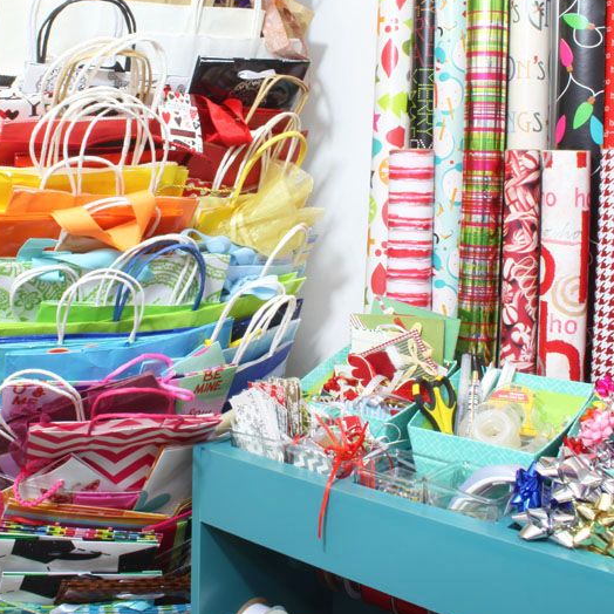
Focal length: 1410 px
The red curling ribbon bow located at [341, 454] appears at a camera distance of 1.91 m.
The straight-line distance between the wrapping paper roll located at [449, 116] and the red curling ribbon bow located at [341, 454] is 0.69 m.
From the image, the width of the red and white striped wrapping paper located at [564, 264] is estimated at 0.07 m.
